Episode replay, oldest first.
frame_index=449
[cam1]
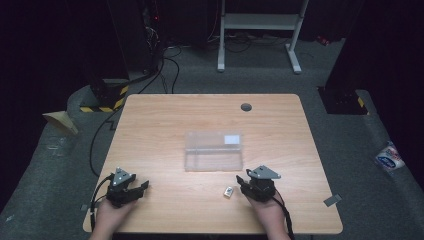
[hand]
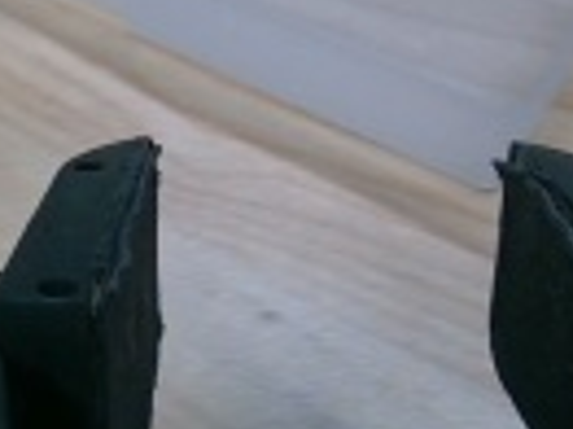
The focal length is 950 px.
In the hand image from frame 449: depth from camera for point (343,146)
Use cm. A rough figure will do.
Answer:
16
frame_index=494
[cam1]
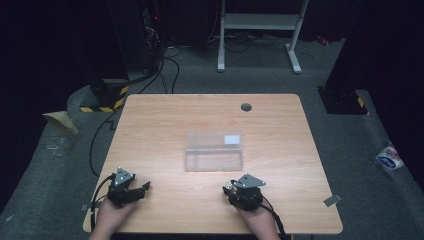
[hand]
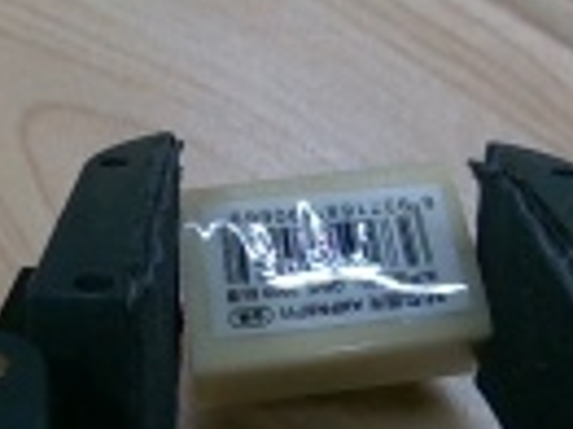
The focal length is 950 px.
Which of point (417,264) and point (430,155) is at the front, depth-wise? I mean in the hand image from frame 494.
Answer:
point (417,264)
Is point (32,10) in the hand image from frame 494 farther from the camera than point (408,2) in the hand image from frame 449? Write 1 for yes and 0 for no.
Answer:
0
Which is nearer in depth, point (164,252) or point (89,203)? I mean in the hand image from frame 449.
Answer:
point (89,203)
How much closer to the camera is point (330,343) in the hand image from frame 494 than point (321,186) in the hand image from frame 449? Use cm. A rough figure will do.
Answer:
6
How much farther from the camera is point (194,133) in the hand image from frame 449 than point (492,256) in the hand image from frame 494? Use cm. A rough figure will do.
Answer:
7
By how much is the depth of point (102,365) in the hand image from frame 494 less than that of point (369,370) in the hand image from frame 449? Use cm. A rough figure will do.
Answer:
6
